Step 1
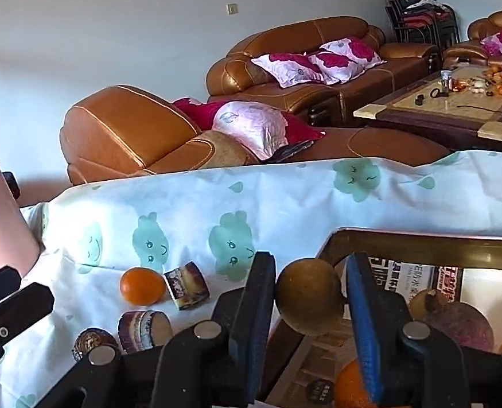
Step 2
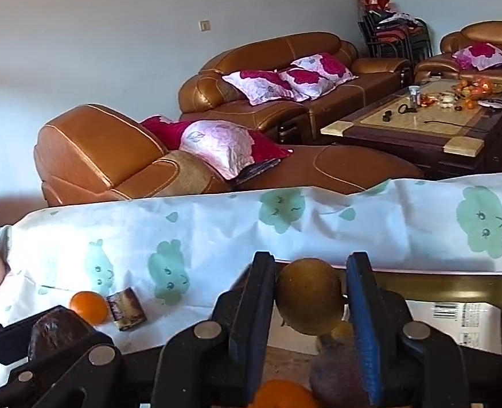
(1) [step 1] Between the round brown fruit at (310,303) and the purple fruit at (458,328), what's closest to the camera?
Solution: the round brown fruit
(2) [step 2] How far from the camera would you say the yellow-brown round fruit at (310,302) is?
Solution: 11.6 cm
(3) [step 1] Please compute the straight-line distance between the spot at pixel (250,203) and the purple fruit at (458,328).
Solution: 20.9 cm
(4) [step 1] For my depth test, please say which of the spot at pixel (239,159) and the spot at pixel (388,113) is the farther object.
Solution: the spot at pixel (388,113)
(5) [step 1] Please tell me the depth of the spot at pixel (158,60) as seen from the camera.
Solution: 235.8 cm
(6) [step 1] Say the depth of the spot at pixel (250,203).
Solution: 31.7 cm
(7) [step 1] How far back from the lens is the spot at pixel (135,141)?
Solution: 116.3 cm
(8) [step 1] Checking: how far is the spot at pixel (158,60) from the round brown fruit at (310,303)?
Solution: 257.8 cm
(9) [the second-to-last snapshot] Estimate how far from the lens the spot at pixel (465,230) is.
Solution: 23.2 cm
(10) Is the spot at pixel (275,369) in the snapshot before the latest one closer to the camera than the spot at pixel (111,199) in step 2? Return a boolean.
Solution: true
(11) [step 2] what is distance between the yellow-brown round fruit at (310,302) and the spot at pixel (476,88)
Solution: 204.6 cm
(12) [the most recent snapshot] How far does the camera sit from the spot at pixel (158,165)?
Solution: 118.9 cm
